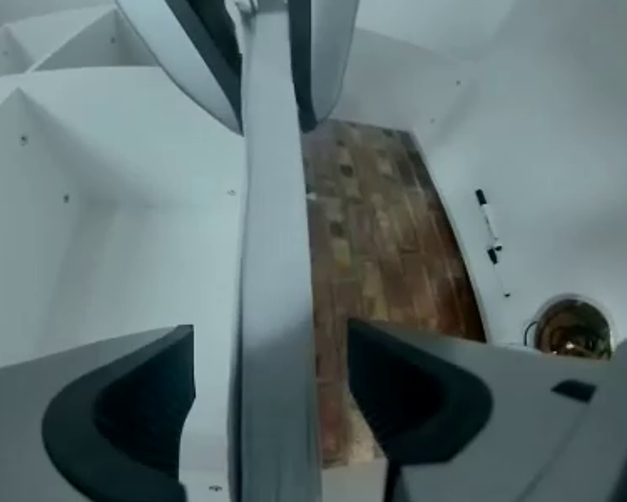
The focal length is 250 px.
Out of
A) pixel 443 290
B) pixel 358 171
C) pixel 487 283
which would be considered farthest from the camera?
pixel 358 171

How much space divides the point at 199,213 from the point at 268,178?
355 mm

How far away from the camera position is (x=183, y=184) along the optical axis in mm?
338

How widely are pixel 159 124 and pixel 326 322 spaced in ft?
1.312

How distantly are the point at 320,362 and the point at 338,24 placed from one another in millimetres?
438

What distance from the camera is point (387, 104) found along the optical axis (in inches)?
22.69

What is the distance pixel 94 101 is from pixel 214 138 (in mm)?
153

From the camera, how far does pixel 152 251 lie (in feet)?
1.133

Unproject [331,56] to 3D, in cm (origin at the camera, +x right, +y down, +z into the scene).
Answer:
(1.1, -8.2, 8.9)

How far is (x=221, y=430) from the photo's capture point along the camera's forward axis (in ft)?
0.936

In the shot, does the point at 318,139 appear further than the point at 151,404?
Yes

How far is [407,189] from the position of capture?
0.653m

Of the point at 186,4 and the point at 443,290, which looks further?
the point at 443,290

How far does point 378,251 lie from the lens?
0.544 meters

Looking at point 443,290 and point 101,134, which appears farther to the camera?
point 443,290

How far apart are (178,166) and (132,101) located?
4.39 inches

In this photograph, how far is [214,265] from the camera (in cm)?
37.0

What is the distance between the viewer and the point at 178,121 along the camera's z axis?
0.239m

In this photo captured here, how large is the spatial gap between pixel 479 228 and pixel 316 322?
1.369 ft

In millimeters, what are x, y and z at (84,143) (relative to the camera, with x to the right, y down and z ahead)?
(-299, -131, 230)

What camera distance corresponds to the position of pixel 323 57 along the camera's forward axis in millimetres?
89

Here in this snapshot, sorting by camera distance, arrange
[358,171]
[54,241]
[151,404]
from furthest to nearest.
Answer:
1. [358,171]
2. [54,241]
3. [151,404]

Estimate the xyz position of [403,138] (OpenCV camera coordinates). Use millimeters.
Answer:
(304, -356, 763)
